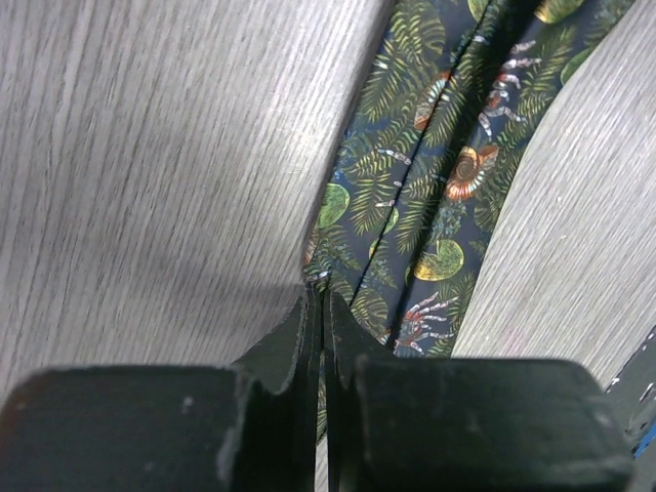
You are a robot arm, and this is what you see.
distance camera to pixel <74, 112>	111 millimetres
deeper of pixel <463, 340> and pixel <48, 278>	pixel <463, 340>
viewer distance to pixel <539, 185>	160 millimetres
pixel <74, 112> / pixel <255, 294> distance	79 millimetres
